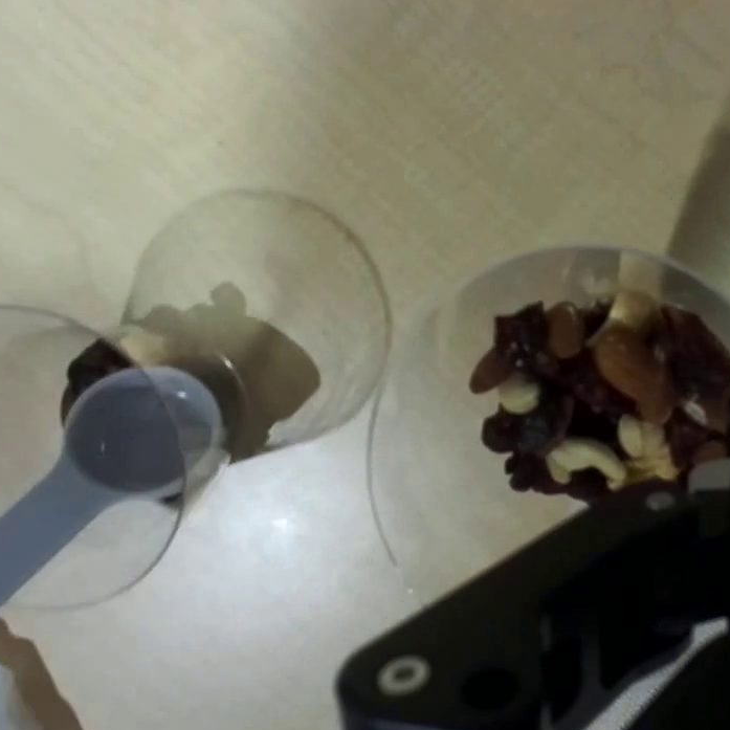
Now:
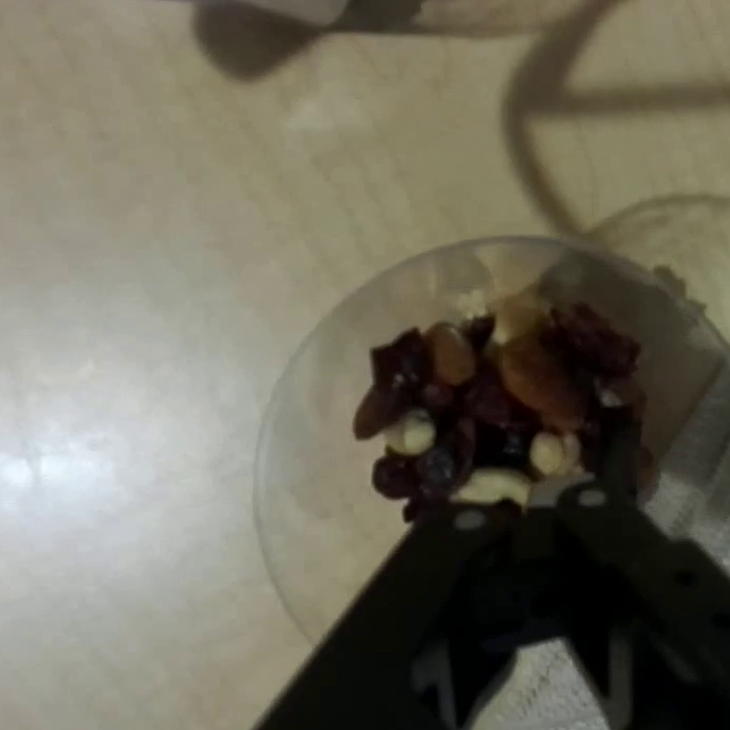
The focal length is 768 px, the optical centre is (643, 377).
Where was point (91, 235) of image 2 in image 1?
[134, 622]
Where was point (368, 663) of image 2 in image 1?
on the gripper
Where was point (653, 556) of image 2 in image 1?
on the gripper
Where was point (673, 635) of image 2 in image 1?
on the gripper
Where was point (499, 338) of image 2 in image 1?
moved
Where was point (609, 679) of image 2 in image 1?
on the gripper
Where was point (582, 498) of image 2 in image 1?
on the gripper
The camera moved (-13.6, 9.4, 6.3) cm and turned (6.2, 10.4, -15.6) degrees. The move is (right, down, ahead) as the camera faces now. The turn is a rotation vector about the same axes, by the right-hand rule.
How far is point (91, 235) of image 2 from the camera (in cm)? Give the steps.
In image 1: (134, 622)
Lens distortion: small
Corrected for the turn = (134, 622) rotated by (-6.2, -10.4, 15.6) degrees = (-194, 566)
Shift in y = 566 - 235 = 331 px
Pixels from centre = 566 - 377 = 189 px
Depth = (focal length · move down - pixels from centre · move ahead) / shift = (768 · 9.4 - 189 · 6.3) / 331 = (7219.2 - 1190.7) / 331 = 6028.5 / 331 = 18.2 cm
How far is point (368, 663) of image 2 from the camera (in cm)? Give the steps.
In image 1: it moves with the camera, so can't triangulate
Depth ≈ 8.6 cm
